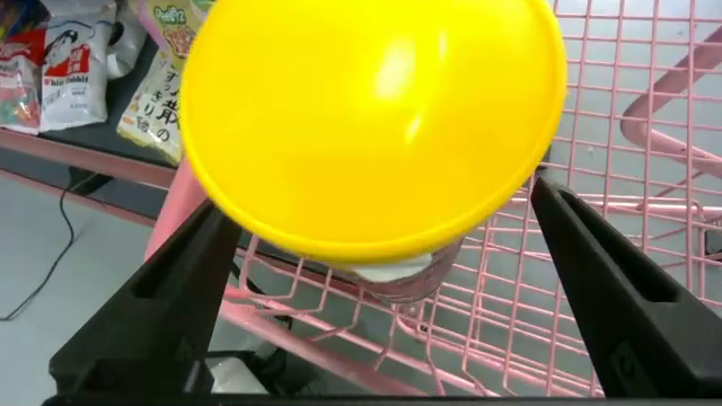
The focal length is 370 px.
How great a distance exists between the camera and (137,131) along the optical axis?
0.492m

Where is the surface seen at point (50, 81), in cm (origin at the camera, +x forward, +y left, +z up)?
(56.0, 46.0, 18.9)

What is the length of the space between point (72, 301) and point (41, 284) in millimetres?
150

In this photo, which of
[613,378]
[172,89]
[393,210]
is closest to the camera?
[393,210]

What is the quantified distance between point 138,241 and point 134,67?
2.338ft

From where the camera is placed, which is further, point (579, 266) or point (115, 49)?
point (115, 49)

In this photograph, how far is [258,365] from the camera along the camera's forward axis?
737mm

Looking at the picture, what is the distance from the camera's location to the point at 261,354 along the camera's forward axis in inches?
30.53

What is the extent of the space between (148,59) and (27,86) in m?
0.203

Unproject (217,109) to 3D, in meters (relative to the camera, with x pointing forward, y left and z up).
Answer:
(0.069, 0.026, 0.018)

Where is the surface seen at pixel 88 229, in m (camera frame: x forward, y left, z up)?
(1.189, 0.855, -0.072)

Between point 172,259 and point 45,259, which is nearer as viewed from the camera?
point 172,259

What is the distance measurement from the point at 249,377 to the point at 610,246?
72.4cm

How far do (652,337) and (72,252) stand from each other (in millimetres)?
1479

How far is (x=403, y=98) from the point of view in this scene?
2.53 inches

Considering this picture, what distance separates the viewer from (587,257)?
0.092 m

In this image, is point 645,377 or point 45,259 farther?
point 45,259

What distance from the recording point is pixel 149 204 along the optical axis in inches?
39.16

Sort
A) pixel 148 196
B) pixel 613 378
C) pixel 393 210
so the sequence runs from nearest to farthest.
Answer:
1. pixel 393 210
2. pixel 613 378
3. pixel 148 196

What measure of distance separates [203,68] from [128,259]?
4.085ft

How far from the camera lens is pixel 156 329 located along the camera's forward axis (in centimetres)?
7.1

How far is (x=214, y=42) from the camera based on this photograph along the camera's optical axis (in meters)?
0.072

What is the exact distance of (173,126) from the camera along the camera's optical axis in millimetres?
475
